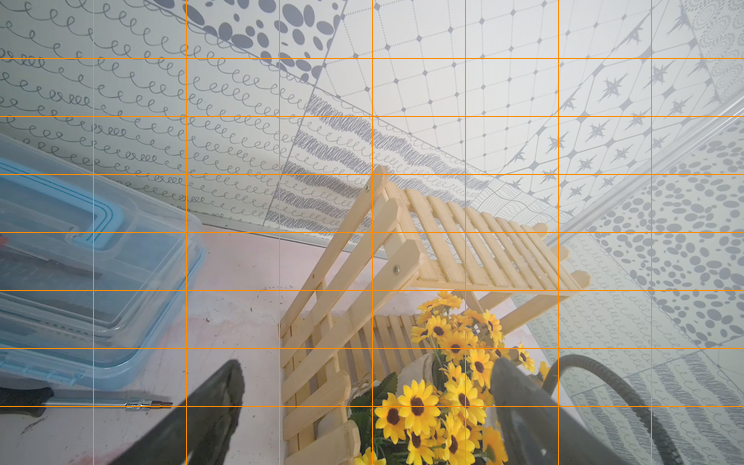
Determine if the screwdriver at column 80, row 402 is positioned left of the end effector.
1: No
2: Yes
2
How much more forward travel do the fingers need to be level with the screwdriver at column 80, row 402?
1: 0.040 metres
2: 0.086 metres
2
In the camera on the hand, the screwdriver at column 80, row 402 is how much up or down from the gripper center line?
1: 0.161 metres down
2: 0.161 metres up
1
